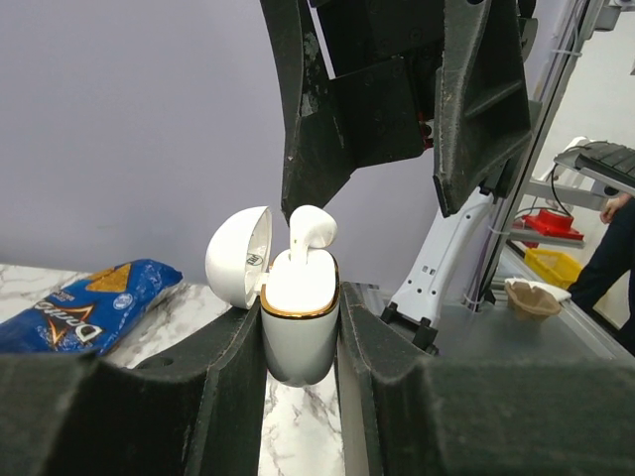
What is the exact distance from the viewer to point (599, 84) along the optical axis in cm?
225.6

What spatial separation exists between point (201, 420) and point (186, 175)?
28.18 inches

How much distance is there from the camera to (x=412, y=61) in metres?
0.19

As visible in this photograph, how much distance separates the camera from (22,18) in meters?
0.60

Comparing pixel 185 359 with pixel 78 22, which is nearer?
pixel 185 359

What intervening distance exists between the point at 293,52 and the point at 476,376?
179 millimetres

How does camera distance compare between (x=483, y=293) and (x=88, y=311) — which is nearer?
(x=88, y=311)

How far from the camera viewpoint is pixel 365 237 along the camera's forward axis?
0.80m

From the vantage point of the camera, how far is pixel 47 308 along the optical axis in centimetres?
57.9

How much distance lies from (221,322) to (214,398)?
0.114 feet

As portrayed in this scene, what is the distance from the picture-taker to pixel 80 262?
78.8cm

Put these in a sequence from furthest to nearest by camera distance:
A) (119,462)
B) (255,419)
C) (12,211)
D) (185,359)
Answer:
1. (12,211)
2. (255,419)
3. (185,359)
4. (119,462)

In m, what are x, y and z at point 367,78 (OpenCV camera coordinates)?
(0.024, -0.082, 0.194)

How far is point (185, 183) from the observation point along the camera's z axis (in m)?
0.73

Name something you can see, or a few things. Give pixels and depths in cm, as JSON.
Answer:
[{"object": "white charging case", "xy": [299, 317], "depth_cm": 10.1}, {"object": "white earbud", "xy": [309, 230], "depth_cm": 13.7}]

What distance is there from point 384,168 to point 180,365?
0.70 m

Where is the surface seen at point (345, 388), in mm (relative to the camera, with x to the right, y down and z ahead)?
(6, 33, 87)

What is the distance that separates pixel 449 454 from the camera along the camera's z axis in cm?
3.0
